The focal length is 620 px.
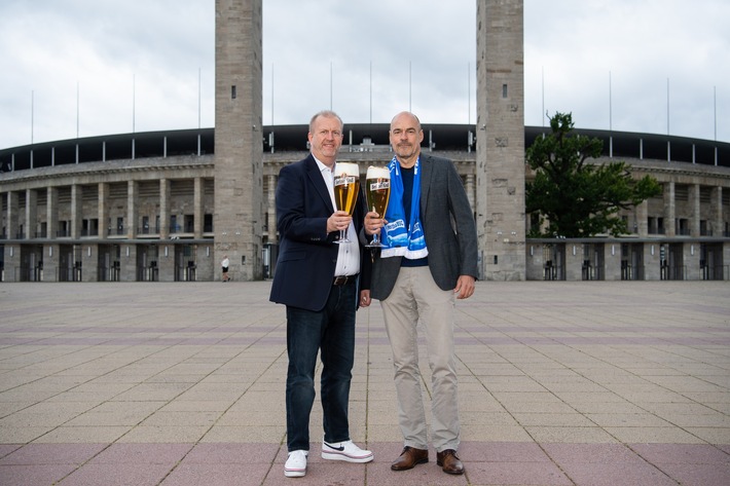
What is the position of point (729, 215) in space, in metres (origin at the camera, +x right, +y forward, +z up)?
(38.67, 65.38, 2.95)

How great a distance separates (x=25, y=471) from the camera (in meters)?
3.66

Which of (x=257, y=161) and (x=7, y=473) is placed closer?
(x=7, y=473)

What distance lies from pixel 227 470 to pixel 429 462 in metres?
1.23

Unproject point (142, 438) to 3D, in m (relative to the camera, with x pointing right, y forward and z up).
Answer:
(-1.57, 4.35, -1.38)

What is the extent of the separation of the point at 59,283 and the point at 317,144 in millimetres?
36873

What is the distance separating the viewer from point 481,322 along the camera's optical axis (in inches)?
486

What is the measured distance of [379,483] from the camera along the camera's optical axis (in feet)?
11.4

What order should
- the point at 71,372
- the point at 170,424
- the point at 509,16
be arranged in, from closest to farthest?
1. the point at 170,424
2. the point at 71,372
3. the point at 509,16

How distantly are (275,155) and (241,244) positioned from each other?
20.7 meters

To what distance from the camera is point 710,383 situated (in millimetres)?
6176

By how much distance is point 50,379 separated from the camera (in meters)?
6.51

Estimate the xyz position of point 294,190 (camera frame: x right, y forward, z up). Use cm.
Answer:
(-44, 383, 33)

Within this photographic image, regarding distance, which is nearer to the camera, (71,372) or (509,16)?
(71,372)

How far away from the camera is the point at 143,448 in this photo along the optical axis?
411 centimetres

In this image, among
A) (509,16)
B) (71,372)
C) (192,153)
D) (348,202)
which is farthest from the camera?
(192,153)

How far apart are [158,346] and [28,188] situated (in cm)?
6178

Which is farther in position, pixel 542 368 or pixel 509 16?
pixel 509 16

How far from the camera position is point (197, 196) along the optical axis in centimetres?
5678

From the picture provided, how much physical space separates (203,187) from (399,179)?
5560 cm

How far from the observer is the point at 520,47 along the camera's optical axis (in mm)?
36469

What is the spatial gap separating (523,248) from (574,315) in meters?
23.2

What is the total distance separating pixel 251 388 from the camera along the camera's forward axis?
605cm
